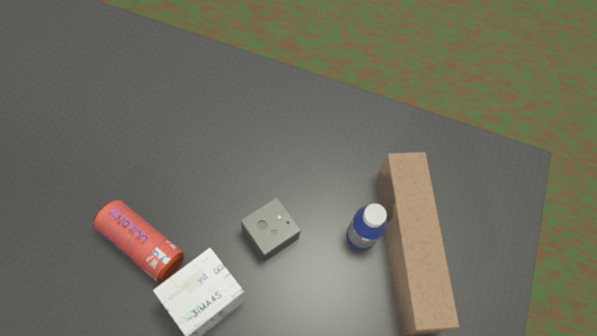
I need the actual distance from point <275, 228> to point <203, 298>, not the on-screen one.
14.2 cm

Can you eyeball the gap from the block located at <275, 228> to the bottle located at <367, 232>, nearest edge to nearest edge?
7.4 cm

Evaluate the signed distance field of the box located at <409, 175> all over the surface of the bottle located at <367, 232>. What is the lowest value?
1.3 cm

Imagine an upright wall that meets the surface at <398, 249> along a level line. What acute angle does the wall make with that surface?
1°

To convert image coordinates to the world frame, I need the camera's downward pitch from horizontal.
66°

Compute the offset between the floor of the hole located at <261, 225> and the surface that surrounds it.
0.6 cm

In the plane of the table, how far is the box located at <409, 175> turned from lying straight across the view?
86°

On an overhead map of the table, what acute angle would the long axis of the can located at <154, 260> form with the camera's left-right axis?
38°

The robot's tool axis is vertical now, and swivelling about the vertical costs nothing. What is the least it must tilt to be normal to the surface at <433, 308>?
0°

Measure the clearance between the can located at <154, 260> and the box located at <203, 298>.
1.6 cm

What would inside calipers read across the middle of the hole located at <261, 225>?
1.5 cm

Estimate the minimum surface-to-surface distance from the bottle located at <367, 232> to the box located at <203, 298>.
17.9 cm

